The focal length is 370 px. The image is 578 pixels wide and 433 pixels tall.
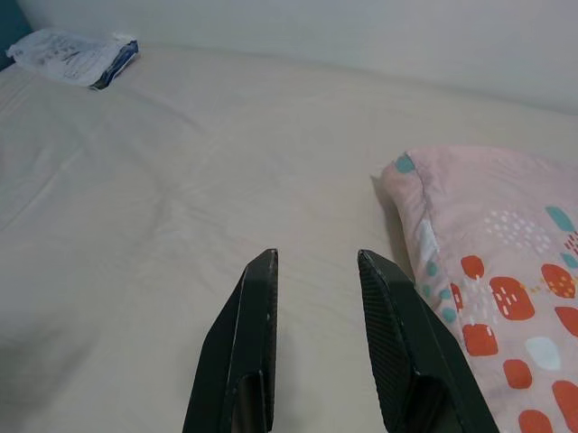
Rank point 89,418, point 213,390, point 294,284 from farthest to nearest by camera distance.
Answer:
point 294,284 → point 89,418 → point 213,390

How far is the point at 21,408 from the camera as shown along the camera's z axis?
1.251 feet

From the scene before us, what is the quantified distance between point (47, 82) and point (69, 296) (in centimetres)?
63.3

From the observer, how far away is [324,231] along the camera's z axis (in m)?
0.52

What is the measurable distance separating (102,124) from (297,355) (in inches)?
23.96

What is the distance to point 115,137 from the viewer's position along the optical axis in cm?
69.3

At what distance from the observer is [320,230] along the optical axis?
0.52 m

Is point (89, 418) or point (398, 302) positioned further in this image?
point (89, 418)

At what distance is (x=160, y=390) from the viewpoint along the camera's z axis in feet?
1.26

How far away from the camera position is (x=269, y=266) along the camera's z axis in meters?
0.09

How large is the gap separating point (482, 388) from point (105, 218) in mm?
514

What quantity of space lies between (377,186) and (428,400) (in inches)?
20.81

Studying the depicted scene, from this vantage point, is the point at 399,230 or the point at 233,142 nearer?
the point at 399,230

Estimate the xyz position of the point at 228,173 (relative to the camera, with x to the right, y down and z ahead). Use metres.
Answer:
(-0.099, -0.062, 0.595)

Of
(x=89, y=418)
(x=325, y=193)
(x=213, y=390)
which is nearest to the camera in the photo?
(x=213, y=390)

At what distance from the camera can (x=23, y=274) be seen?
49.5 centimetres

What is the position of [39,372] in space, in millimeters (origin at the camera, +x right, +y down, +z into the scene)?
(-276, 177, 404)

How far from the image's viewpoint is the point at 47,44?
35.87 inches

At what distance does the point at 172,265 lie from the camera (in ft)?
1.57

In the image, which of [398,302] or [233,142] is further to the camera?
[233,142]

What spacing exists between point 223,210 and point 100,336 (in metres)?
0.22

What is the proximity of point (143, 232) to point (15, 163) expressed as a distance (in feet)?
1.15

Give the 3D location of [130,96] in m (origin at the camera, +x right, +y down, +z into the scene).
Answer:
(-0.344, -0.252, 0.792)
